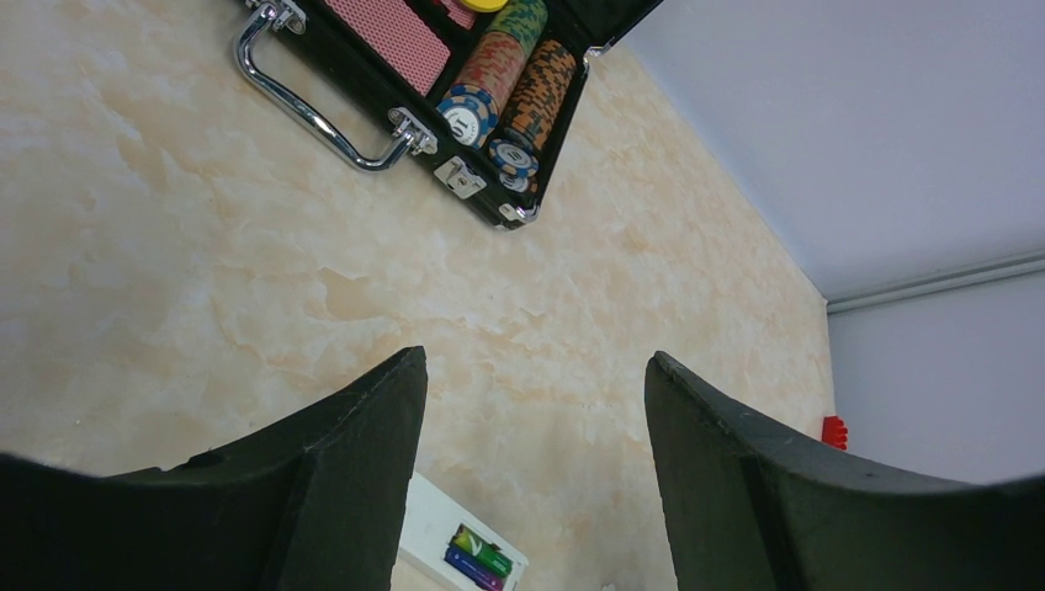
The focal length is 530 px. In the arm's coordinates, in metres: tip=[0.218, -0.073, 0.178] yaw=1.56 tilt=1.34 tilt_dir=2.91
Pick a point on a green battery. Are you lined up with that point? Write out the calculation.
Green battery: pixel (470, 542)
Going straight down, the gripper lands at: (290, 425)
Error right in the image ≈ 0.101 m
Error up in the image ≈ -0.055 m
Image right, in the arm's axes = (cos(yaw), sin(yaw)) = (cos(1.56), sin(1.56)) = (0.011, 1.000)
Image up, in the arm's axes = (-sin(yaw), cos(yaw)) = (-1.000, 0.011)
Move = error right · image right + error up · image up = 0.101 · (0.011, 1.000) + (-0.055) · (-1.000, 0.011) = (0.056, 0.100) m
New position = tip + move = (0.218, -0.073) + (0.056, 0.100) = (0.274, 0.027) m
Length of the move = √(0.056² + 0.100²) = 0.115 m
Lined up (within 0.02 m)? 0.115 ≥ 0.02, so no
